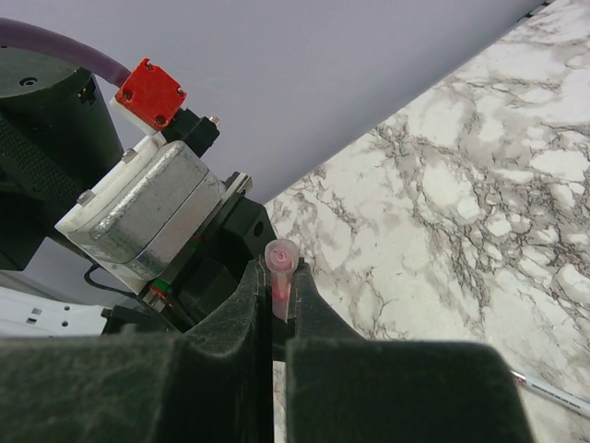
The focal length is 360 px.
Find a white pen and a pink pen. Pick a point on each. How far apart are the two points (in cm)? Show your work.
White pen: pixel (548, 389), depth: about 26.7 cm
Pink pen: pixel (281, 253), depth: about 13.9 cm
Difference across the image: about 22.3 cm
Depth difference = 26.7 - 13.9 = 12.8 cm
Total distance = sqrt(difference across the image^2 + depth difference^2) = sqrt(22.3^2 + 12.8^2) = 25.7 cm
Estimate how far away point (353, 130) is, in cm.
63.1
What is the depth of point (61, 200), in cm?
18.5
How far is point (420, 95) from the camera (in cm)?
53.6
